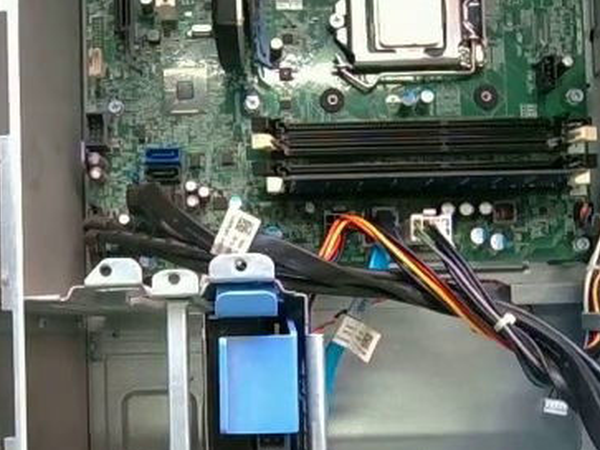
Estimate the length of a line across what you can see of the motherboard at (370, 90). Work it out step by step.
True span ≈ 24.4 cm
Edges: (85, 90), (585, 90)
Span in pixels = 585 - 85 = 500 px
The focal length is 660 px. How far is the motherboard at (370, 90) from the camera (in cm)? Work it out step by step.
Depth = focal length × true span / span in pixels = 660 × 24.4 / 500 = 32.2 cm
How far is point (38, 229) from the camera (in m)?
0.243
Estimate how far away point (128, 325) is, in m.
0.329
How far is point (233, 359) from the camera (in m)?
0.175
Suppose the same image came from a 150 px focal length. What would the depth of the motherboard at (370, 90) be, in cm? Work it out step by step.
Depth = focal length × true span / span in pixels = 150 × 24.4 / 500 = 7.3 cm
